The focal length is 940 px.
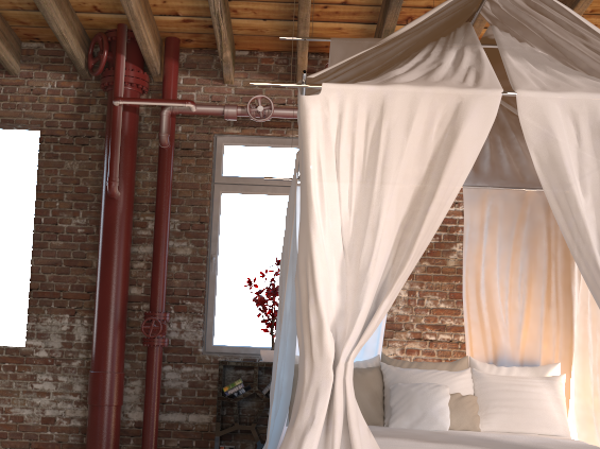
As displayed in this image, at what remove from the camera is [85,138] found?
7.64 m

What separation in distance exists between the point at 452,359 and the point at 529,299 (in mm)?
1356

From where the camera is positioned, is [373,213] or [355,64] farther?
[355,64]

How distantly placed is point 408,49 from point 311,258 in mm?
1246

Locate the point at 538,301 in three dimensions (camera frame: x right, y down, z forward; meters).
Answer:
(1.59, 0.52, 6.23)

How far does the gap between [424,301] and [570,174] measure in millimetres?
3562

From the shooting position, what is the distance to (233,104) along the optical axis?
7302mm

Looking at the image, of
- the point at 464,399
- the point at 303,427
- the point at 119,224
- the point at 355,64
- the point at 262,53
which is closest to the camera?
the point at 303,427

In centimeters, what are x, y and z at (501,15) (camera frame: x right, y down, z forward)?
(98, -102, 467)

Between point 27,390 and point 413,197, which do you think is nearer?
point 413,197

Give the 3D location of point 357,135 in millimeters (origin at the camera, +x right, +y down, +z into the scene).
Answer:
(246, -383, 4080)

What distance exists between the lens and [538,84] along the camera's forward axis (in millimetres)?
4190

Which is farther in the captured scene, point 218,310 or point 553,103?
point 218,310

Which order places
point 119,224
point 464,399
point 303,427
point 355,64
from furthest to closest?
point 119,224, point 464,399, point 355,64, point 303,427

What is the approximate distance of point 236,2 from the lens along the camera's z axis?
6833 millimetres

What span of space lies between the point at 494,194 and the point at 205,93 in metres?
2.65

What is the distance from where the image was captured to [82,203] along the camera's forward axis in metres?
7.57

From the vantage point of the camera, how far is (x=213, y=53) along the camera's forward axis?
7.75 m

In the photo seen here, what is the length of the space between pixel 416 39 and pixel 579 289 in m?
2.40

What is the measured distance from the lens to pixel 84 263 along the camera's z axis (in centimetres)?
750

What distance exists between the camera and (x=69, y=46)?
7.02 m

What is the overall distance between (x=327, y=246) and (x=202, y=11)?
354 cm

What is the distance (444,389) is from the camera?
5.73 metres
